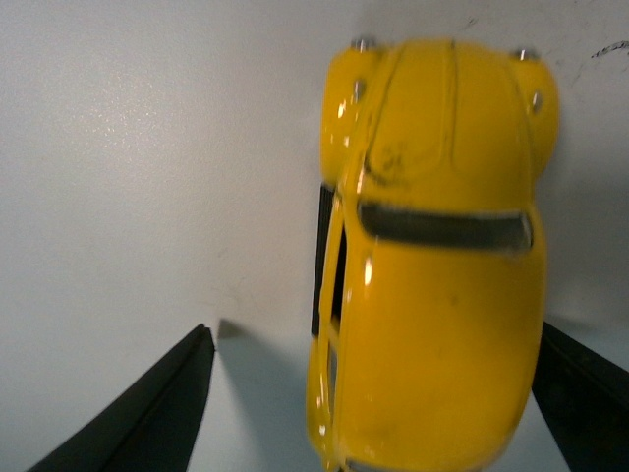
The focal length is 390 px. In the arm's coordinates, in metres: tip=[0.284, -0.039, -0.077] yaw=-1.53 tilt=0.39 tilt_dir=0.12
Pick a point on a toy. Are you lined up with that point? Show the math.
Toy: at (441, 296)
Going straight down, the gripper lands at: (345, 328)
Offset right in the picture ≈ 0.015 m
Offset up in the picture ≈ 0.017 m
Picture right, in the arm's axes = (cos(yaw), sin(yaw)) = (cos(-1.53), sin(-1.53)) = (0.041, -0.999)
Picture up, in the arm's axes = (-sin(yaw), cos(yaw)) = (0.999, 0.041)
Move = offset right * picture right + offset up * picture up = 0.015 * (0.041, -0.999) + 0.017 * (0.999, 0.041) = (0.018, -0.014) m
New position = tip + move = (0.284, -0.039) + (0.018, -0.014) = (0.302, -0.053) m
Length of the move = sqrt(0.018^2 + (-0.014)^2) = 0.023 m
Lined up (within 0.02 m)? 0.023 >= 0.02, so no
